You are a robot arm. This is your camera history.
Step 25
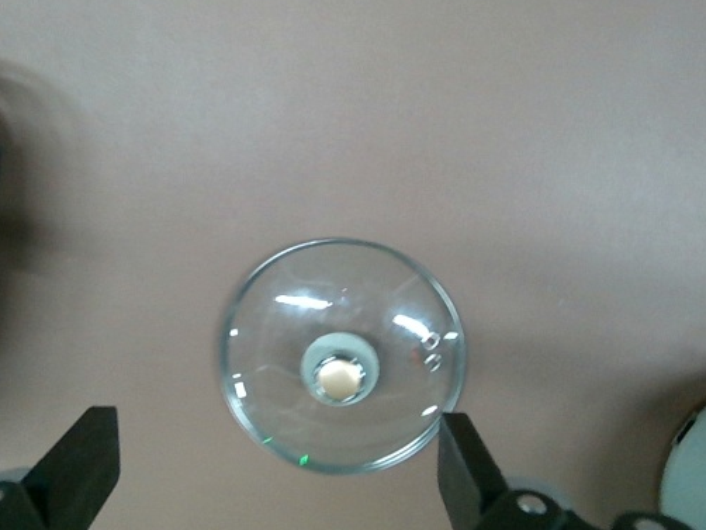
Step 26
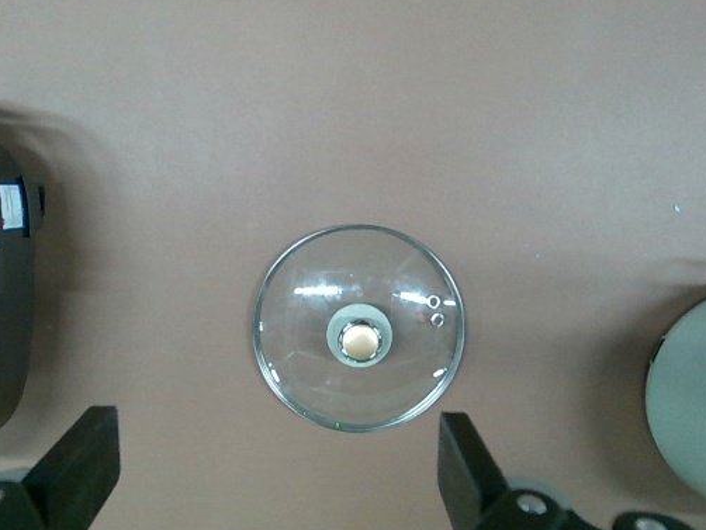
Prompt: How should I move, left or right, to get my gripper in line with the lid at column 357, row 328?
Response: Right

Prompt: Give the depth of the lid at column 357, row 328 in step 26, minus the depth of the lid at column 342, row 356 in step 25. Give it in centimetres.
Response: 7.8 cm

